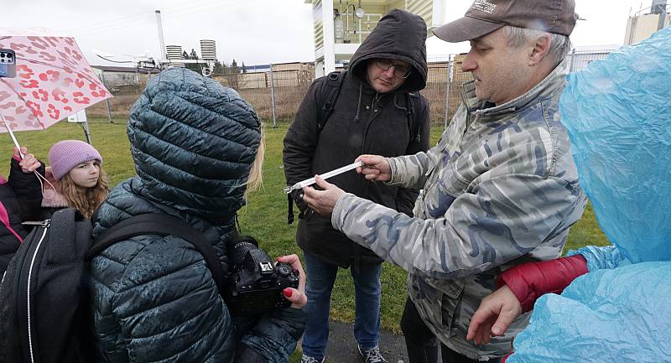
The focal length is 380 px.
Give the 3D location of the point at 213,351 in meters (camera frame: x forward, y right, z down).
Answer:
(1.17, -0.38, 0.53)

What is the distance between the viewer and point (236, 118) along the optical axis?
1.19 m

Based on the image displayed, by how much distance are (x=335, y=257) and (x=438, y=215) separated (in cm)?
108

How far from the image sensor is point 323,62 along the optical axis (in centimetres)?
995

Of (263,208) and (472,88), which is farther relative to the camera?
(263,208)

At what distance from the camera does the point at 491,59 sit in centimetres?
132

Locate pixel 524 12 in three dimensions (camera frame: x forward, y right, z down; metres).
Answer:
(1.23, 0.62, -0.55)

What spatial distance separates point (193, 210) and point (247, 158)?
25 centimetres

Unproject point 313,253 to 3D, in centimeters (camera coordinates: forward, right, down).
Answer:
(249, -15, 47)

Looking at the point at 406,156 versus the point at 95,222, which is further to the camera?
the point at 406,156

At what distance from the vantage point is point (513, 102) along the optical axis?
4.21 ft

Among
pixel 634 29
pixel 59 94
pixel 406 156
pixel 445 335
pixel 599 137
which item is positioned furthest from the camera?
pixel 634 29

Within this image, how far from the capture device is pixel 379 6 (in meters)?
9.66

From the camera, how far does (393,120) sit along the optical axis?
91.2 inches

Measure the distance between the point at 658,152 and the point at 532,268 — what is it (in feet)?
2.13

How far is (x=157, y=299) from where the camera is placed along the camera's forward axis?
1.05 meters

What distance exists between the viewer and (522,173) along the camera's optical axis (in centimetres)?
117

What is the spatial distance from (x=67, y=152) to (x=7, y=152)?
36.4 ft

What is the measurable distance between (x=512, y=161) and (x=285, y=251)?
3.60 meters

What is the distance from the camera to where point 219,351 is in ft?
3.92

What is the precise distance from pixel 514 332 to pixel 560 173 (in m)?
0.78

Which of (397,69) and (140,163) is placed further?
(397,69)

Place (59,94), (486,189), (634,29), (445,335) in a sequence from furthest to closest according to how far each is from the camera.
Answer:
1. (634,29)
2. (59,94)
3. (445,335)
4. (486,189)
